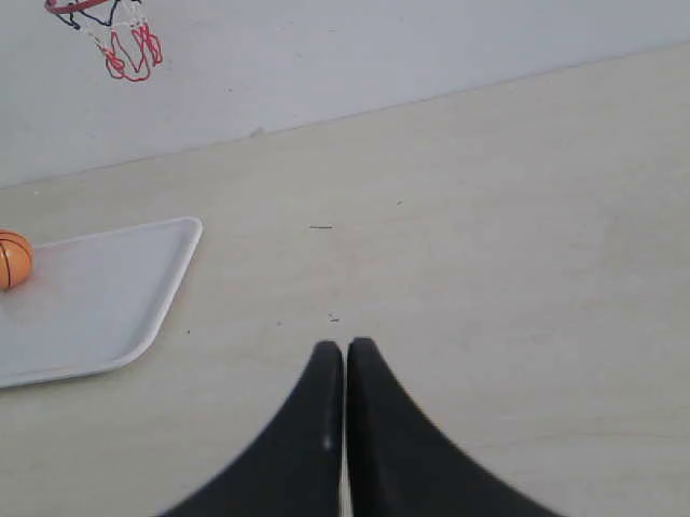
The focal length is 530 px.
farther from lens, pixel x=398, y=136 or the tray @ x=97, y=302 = pixel x=398, y=136
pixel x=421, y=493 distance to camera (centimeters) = 6.3
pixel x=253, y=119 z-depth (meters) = 0.642
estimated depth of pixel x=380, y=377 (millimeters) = 100
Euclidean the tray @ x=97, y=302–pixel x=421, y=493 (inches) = 17.0
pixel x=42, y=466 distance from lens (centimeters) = 31.3
